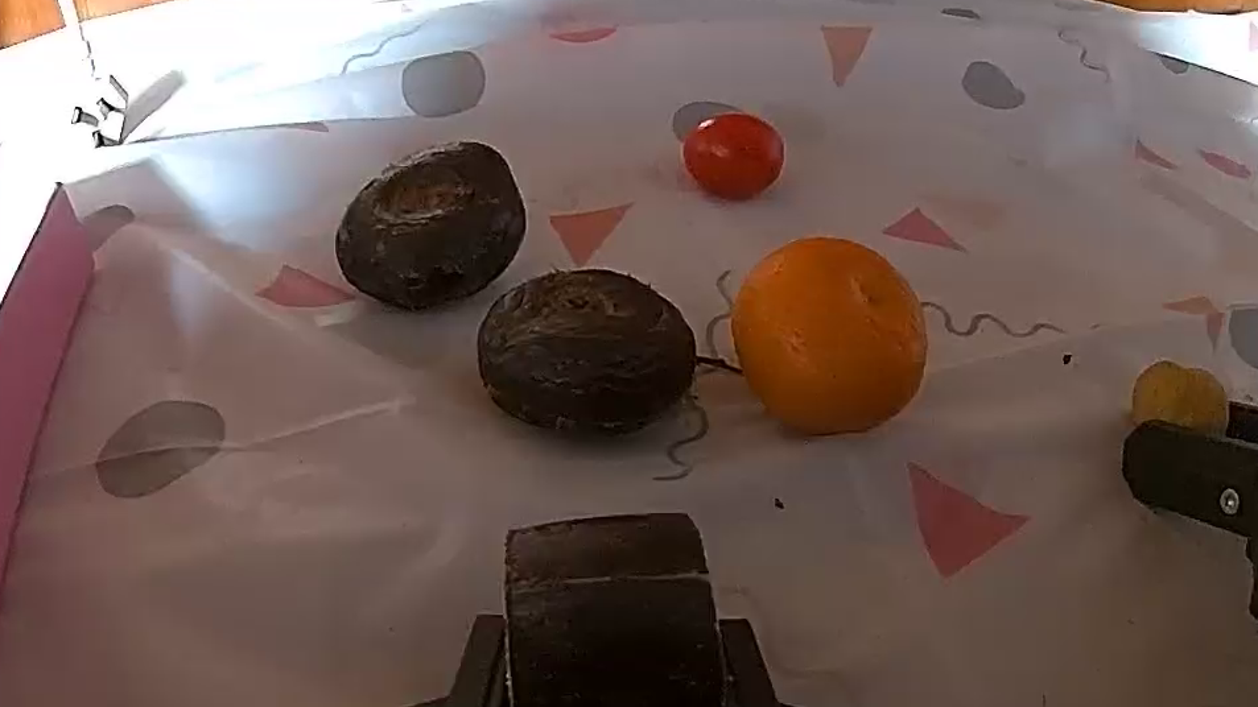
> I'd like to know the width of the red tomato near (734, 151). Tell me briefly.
Around 3 cm, I'd say.
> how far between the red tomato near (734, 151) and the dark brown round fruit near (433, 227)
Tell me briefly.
approx 10 cm
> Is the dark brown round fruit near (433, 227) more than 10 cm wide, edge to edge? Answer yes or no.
No.
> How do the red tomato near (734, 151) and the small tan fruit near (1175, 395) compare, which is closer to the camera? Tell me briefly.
The small tan fruit, I think.
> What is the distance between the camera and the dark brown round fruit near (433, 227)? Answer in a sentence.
The dark brown round fruit near (433, 227) sits about 18 cm away.
